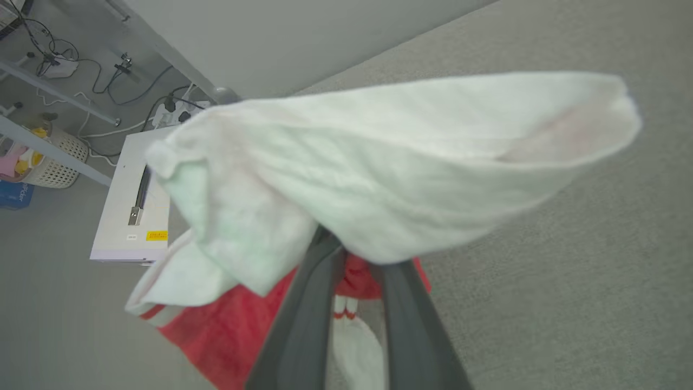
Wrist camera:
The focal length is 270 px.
| nearer item, the spot at pixel 69,175 vs the spot at pixel 463,59 | the spot at pixel 463,59 |
| nearer item, the spot at pixel 520,40 vs the spot at pixel 509,280 | the spot at pixel 509,280 |
| nearer item, the spot at pixel 335,56 vs the spot at pixel 478,323 | the spot at pixel 478,323 |
| the spot at pixel 449,57 range from camera | 11 in |
| real distance the spot at pixel 463,59 to the spot at pixel 478,323 | 10 in |
| direct distance the spot at pixel 449,57–the spot at pixel 520,40 | 3 in |
| distance the spot at pixel 335,56 to the spot at pixel 509,280 | 20 in |
